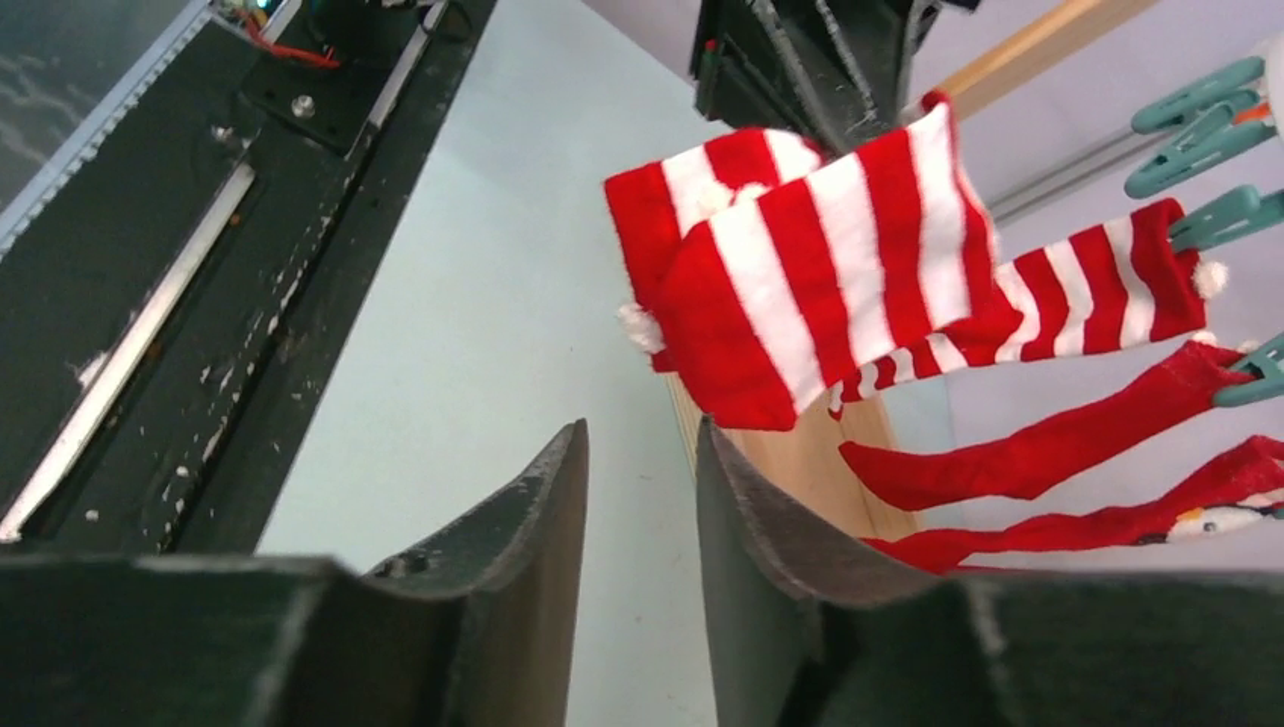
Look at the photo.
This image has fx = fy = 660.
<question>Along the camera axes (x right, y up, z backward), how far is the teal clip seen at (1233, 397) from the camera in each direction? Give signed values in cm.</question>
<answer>(26.9, -1.6, -29.7)</answer>
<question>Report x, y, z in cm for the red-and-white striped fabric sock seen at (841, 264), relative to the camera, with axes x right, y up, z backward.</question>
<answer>(5.7, 2.9, -19.1)</answer>
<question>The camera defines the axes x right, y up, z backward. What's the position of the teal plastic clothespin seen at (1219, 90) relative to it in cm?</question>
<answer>(30.7, 14.7, -34.7)</answer>
